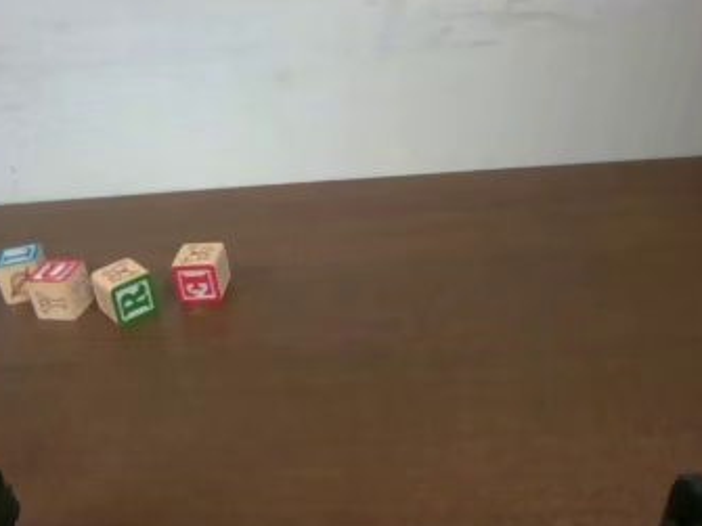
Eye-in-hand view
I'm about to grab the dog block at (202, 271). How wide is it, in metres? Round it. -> 0.04 metres
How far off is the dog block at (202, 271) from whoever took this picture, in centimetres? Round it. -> 46 centimetres
